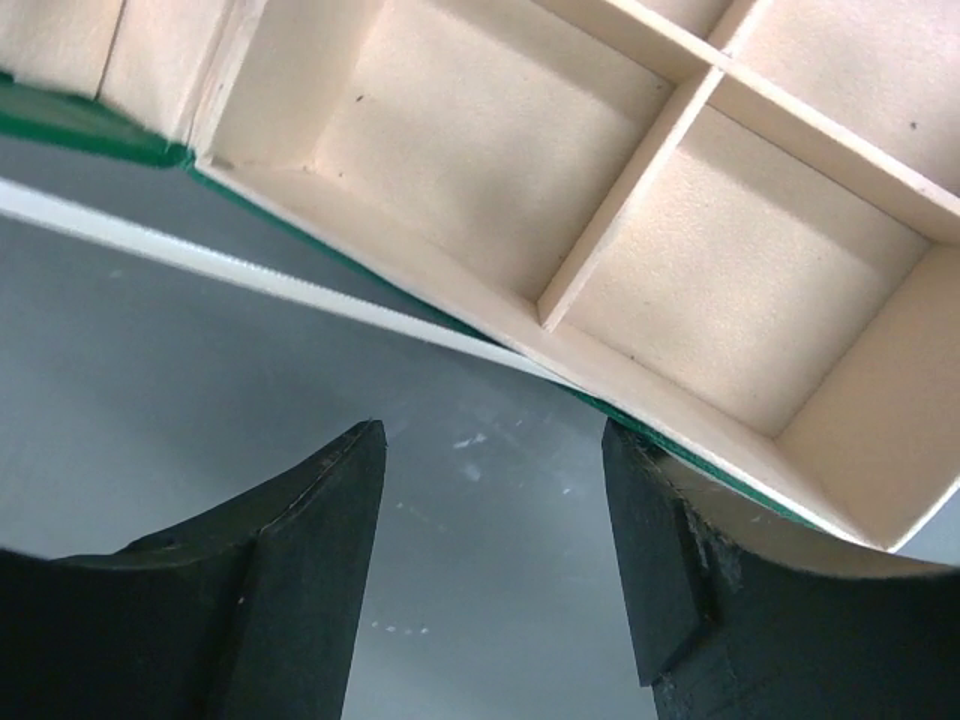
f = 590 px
the box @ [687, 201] fingertip range = 8.3 cm
